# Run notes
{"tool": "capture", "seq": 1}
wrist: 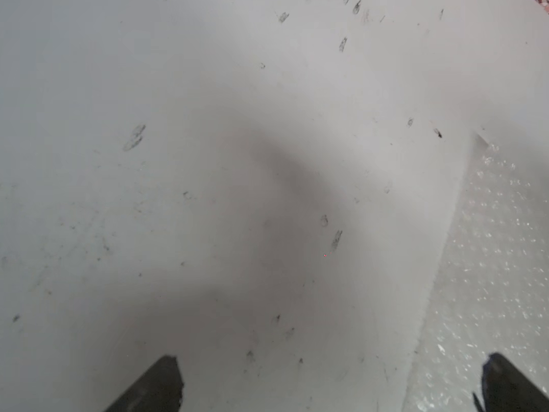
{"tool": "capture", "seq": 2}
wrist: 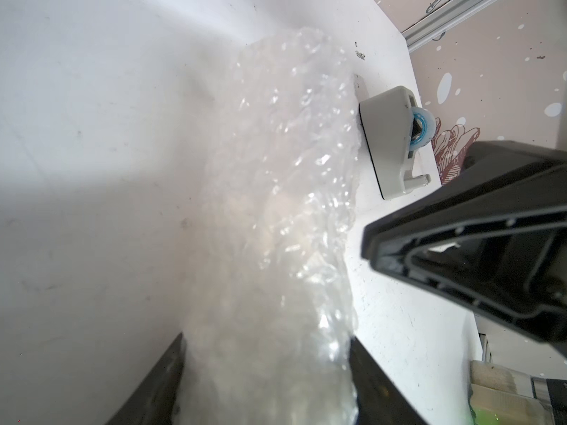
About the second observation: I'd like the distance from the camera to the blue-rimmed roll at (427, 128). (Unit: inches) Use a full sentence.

The distance between the lens and the blue-rimmed roll at (427, 128) is 11.1 in.

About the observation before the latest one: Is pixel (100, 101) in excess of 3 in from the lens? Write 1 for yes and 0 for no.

1

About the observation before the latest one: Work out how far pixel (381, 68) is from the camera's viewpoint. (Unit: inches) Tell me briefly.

The camera sees pixel (381, 68) at a depth of 8.3 in.

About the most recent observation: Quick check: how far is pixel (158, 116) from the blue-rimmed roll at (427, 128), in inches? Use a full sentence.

The straight-line distance between pixel (158, 116) and the blue-rimmed roll at (427, 128) is 11.2 in.

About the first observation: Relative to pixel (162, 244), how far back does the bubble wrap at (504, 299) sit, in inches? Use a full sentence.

The range offset of the bubble wrap at (504, 299) beyond pixel (162, 244) is 2.0 in.

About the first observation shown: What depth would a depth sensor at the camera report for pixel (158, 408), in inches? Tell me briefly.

Measured from the camera, pixel (158, 408) is 3.7 in away.

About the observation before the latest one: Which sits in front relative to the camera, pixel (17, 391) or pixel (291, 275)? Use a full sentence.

Between pixel (291, 275) and pixel (17, 391), the nearer to the camera turns out to be pixel (17, 391).

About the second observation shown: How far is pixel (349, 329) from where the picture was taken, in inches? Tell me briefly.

The scene depth at pixel (349, 329) is 3.6 in.

